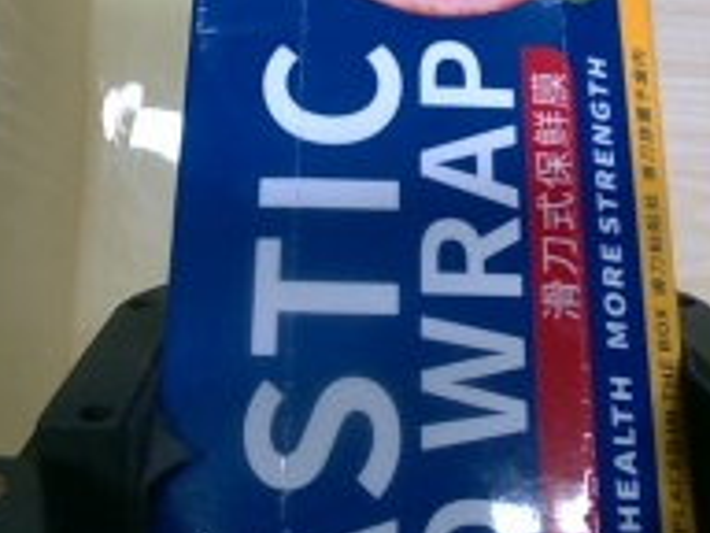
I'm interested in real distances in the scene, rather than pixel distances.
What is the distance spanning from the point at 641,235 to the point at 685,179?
0.326 m

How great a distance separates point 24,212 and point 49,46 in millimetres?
64

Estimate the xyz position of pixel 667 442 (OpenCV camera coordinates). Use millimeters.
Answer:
(32, 18, 82)

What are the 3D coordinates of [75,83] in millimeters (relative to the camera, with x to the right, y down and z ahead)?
(-112, -73, 318)

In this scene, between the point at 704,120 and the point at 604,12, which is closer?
the point at 604,12

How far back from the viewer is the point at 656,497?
8.1 centimetres

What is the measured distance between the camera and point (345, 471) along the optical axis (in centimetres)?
7.9

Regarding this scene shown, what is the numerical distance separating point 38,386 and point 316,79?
0.224 meters

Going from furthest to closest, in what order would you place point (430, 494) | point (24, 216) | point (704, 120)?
point (704, 120)
point (24, 216)
point (430, 494)

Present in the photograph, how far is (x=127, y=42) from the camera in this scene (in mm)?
342

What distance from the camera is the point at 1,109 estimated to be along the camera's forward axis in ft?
0.756

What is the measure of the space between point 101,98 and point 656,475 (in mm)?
307

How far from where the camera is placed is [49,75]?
0.923 ft

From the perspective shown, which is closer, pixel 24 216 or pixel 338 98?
pixel 338 98

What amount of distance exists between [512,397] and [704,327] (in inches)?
1.03

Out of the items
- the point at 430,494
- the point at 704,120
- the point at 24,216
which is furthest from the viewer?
the point at 704,120

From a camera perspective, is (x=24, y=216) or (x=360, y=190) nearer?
(x=360, y=190)

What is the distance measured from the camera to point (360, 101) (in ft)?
0.300

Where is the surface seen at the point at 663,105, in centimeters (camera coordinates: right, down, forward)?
(14.5, -7.6, 38.5)

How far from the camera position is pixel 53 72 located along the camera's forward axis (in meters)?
0.285

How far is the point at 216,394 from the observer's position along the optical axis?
0.265ft

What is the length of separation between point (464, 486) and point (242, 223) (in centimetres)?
3.6

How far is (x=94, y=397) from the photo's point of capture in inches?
2.98
